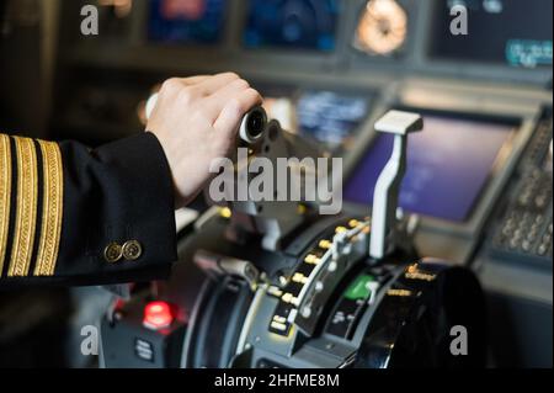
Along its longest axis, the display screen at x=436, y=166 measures 0.190 metres.
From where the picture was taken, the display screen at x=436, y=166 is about 1.129 metres away.
